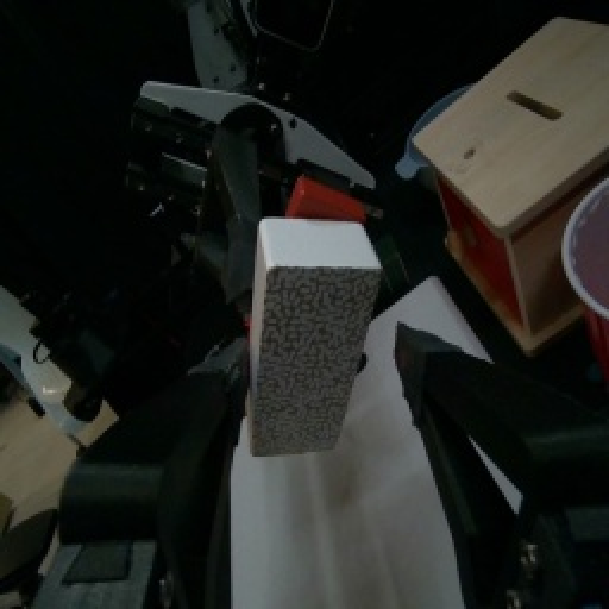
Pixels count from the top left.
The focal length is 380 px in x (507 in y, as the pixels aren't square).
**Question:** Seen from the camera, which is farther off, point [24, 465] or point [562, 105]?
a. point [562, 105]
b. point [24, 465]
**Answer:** b

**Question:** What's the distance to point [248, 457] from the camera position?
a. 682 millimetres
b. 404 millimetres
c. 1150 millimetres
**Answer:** b

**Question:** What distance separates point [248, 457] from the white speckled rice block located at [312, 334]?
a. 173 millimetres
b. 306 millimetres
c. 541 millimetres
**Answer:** b

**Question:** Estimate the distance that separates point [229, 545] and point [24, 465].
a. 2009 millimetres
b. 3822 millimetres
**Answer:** b

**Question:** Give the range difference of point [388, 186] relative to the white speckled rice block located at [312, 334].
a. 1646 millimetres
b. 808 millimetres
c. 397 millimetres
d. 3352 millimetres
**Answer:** c

